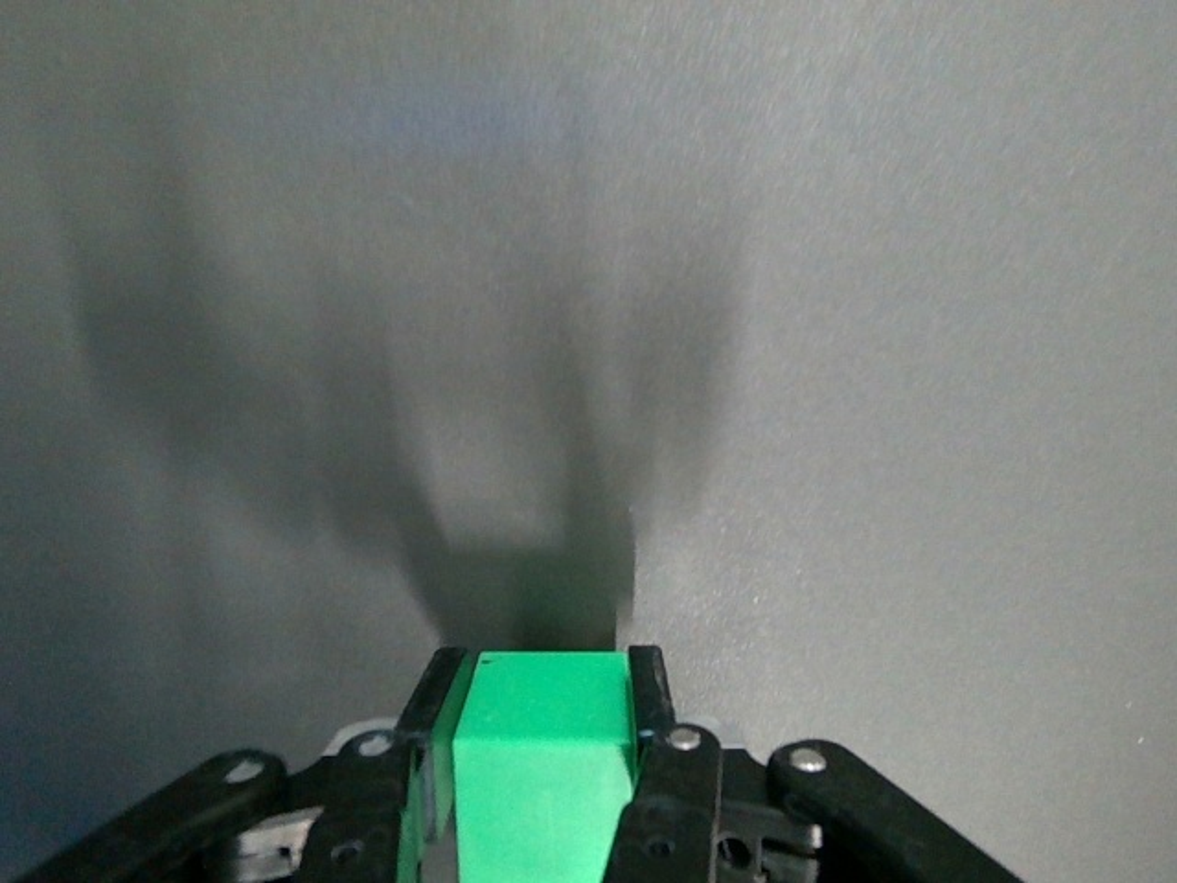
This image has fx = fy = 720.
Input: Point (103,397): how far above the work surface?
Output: ~0.0 cm
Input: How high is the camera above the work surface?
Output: ~15.9 cm
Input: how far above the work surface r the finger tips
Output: ~2.1 cm
